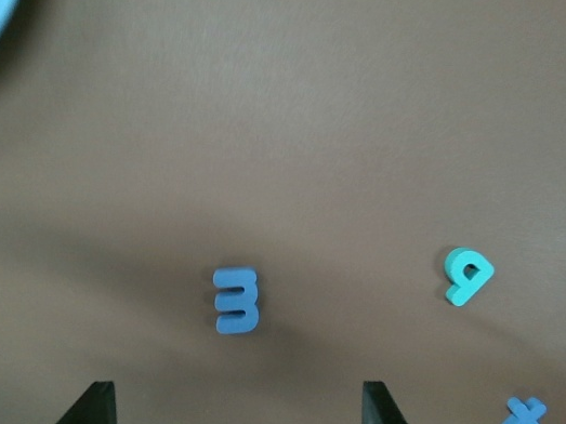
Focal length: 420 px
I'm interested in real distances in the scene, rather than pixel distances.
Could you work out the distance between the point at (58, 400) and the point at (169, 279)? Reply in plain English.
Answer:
Taking depth into account, the point at (58, 400) and the point at (169, 279) are 3.7 inches apart.
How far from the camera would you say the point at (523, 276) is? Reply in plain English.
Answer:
The distance from the camera to the point at (523, 276) comes out to 10.1 inches.
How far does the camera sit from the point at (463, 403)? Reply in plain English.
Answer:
The distance from the camera to the point at (463, 403) comes out to 10.4 inches.
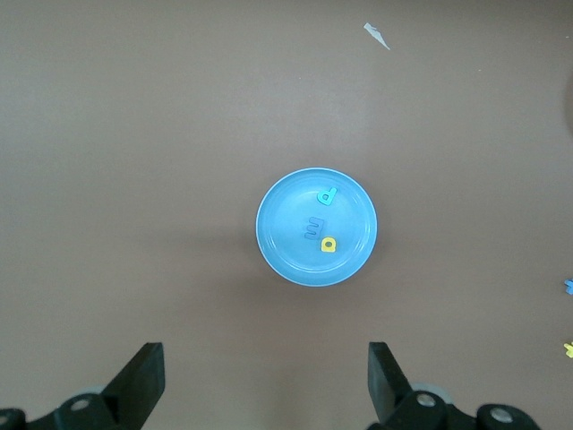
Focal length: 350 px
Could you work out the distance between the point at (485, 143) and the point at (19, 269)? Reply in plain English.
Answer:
Taking depth into account, the point at (485, 143) and the point at (19, 269) are 32.9 inches apart.
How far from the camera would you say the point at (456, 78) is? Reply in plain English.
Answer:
The distance from the camera to the point at (456, 78) comes out to 21.7 inches.
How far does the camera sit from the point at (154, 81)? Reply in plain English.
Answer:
The distance from the camera to the point at (154, 81) comes out to 22.2 inches.
